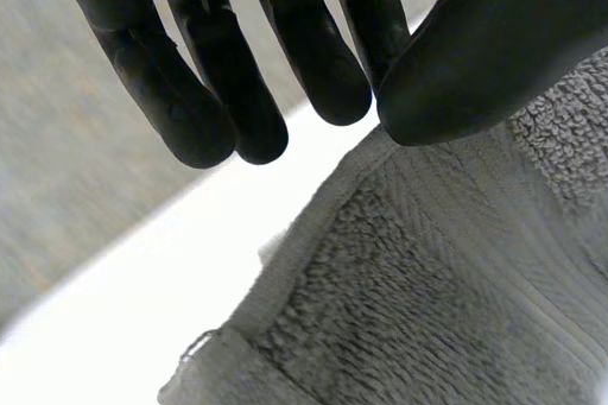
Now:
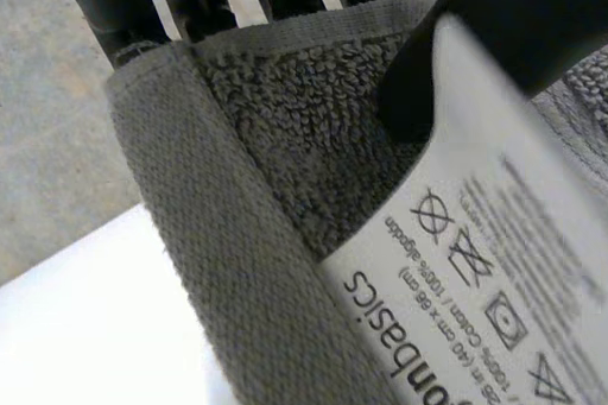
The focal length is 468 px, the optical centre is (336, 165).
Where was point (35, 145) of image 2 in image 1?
[54, 184]
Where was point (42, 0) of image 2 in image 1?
[47, 64]
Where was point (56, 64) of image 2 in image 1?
[64, 115]
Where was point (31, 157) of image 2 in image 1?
[52, 194]
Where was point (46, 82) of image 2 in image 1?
[58, 131]
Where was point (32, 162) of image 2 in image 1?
[53, 198]
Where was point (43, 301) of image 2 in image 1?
[77, 311]
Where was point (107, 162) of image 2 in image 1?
[115, 191]
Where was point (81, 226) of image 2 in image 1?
[99, 246]
